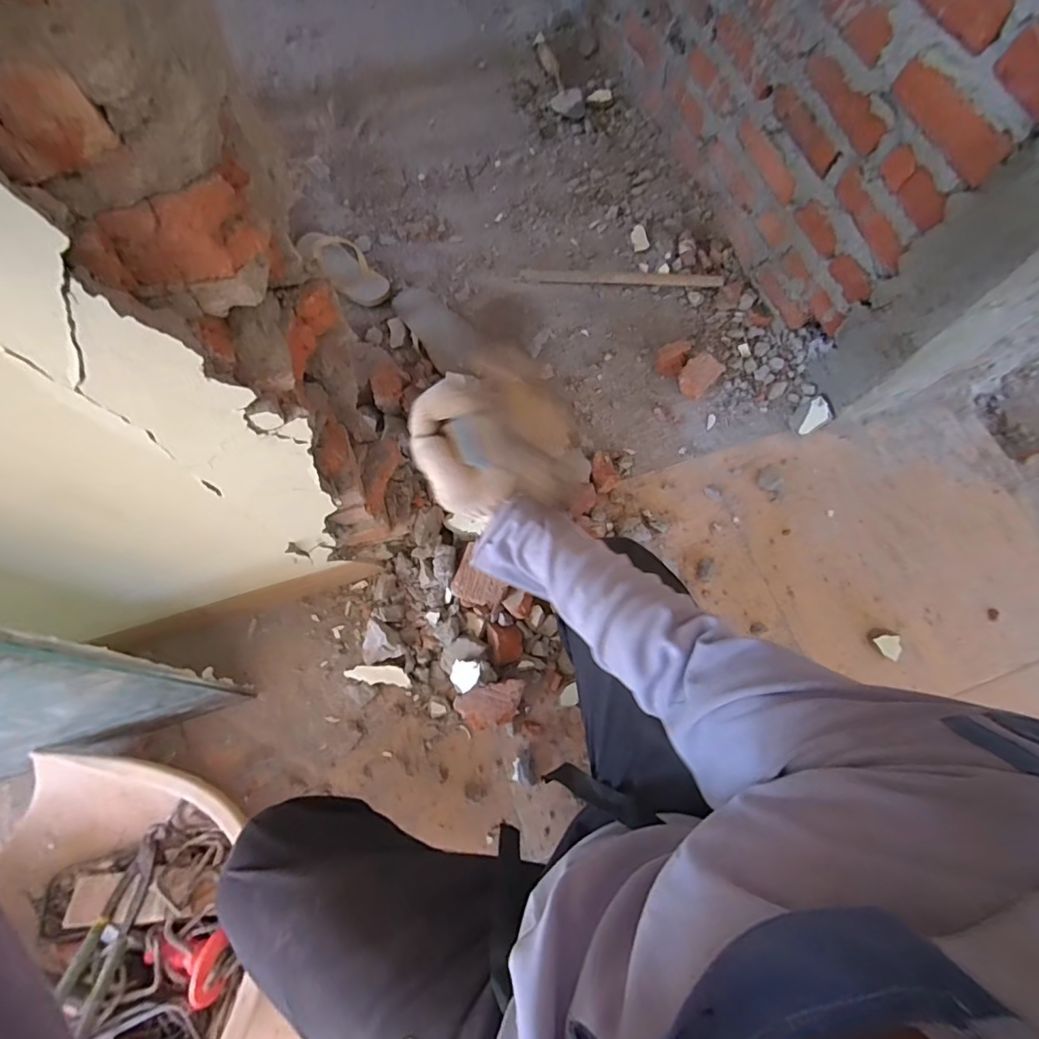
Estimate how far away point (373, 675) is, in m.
0.728
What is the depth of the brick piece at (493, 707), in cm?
71.6
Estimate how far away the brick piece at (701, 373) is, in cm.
91.0
